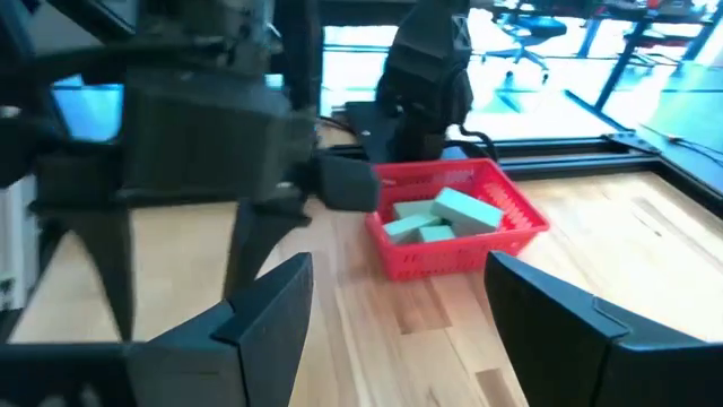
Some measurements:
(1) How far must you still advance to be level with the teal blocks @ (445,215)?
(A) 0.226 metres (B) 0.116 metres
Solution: (A) 0.226 metres
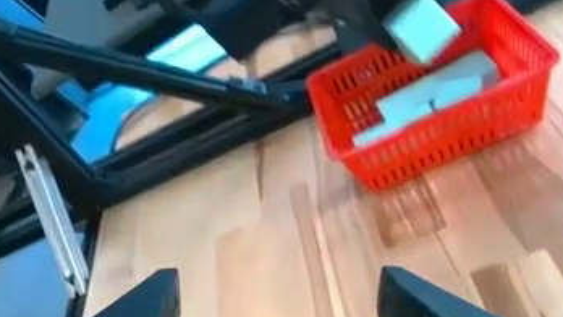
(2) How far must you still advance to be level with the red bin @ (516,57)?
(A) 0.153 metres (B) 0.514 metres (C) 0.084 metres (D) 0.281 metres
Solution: (D) 0.281 metres
